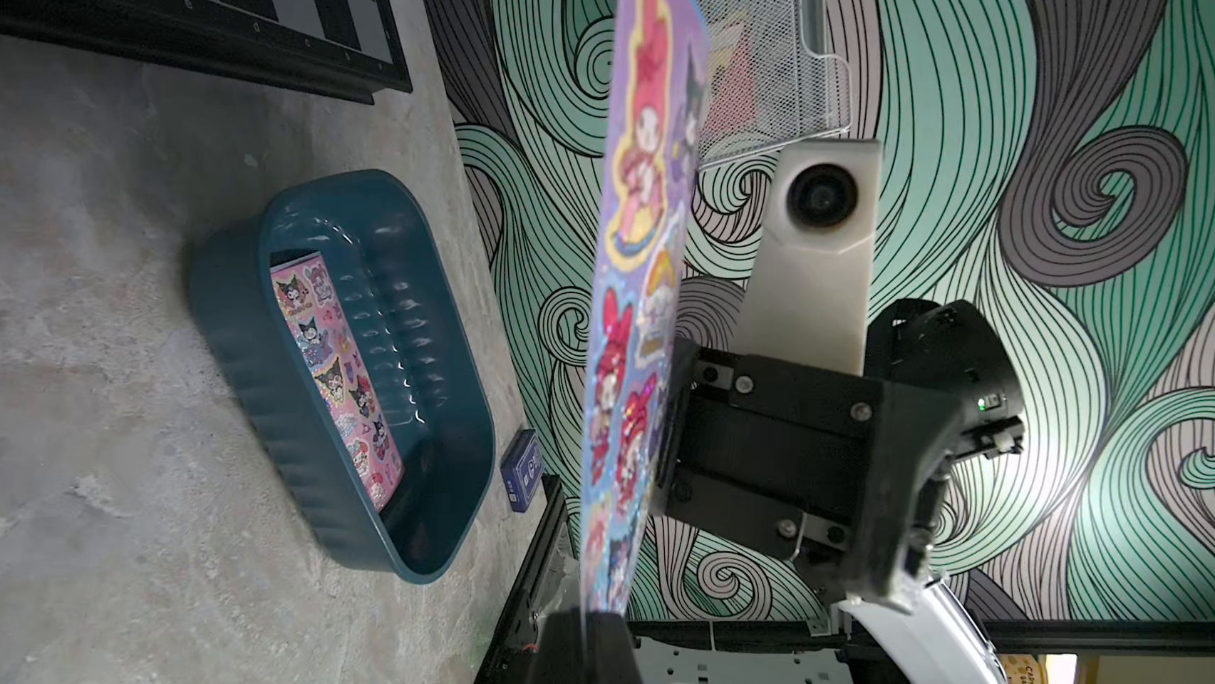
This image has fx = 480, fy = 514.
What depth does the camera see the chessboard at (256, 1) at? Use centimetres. 26.7
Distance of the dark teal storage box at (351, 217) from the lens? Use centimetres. 34.4
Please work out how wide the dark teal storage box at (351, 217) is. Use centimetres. 16.4
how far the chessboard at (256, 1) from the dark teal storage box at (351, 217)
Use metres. 0.122
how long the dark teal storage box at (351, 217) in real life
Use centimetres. 24.4
